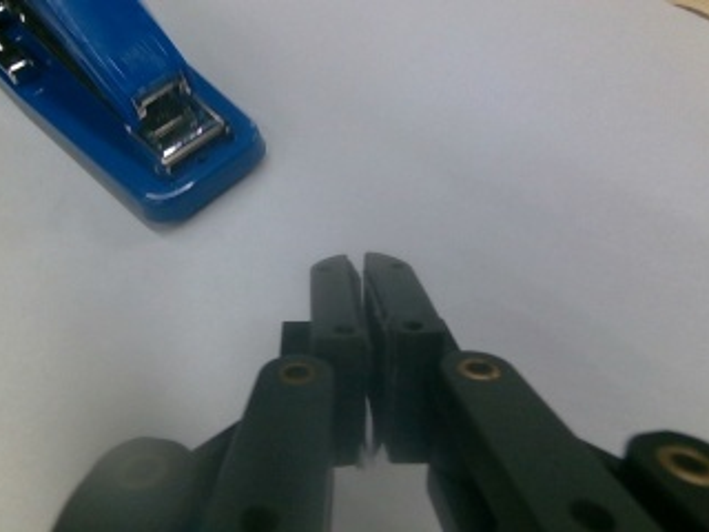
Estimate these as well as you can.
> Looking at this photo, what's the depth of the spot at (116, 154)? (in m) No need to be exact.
Looks like 0.15 m.
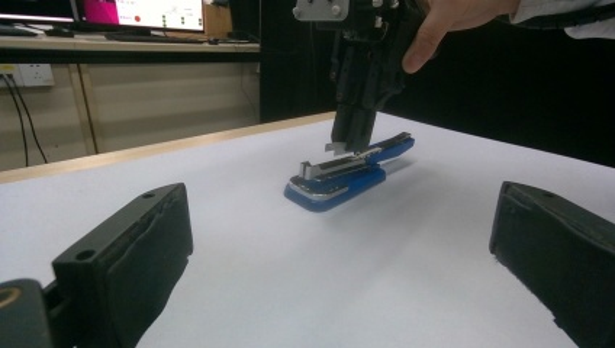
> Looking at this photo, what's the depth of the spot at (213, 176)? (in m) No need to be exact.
Looks like 0.37 m.
